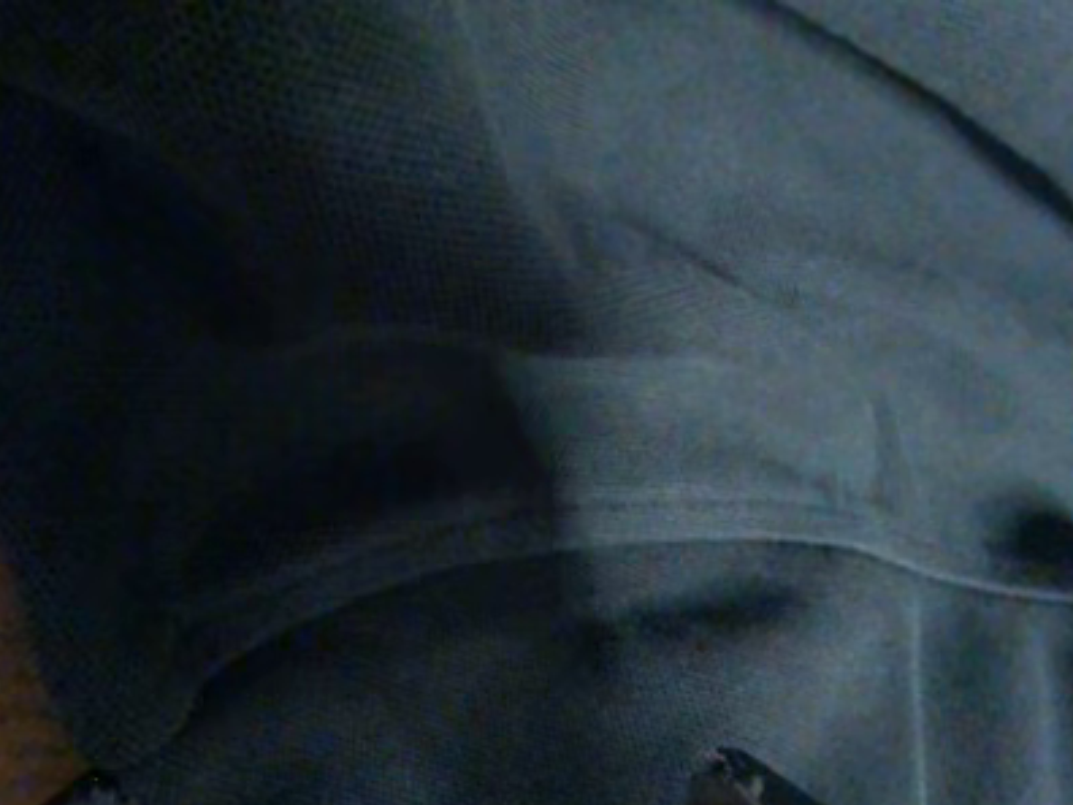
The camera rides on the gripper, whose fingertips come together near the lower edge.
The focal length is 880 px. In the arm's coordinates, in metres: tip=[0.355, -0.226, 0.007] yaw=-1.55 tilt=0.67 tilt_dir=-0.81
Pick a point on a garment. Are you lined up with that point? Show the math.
Garment: pixel (586, 388)
Spot straight below the gripper: (376, 772)
Error right in the picture: about 0.029 m
Error up in the picture: about 0.046 m
Picture right, in the arm's axes = (cos(yaw), sin(yaw)) = (cos(-1.55), sin(-1.55)) = (0.021, -1.000)
Picture up, in the arm's axes = (-sin(yaw), cos(yaw)) = (1.000, 0.021)
Move = error right * picture right + error up * picture up = 0.029 * (0.021, -1.000) + 0.046 * (1.000, 0.021) = (0.047, -0.028) m
Goal = tip + move = (0.355, -0.226) + (0.047, -0.028) = (0.402, -0.254) m
Length of the move = sqrt(0.047^2 + (-0.028)^2) = 0.055 m
Lined up (within 0.02 m)? 0.055 >= 0.02, so no
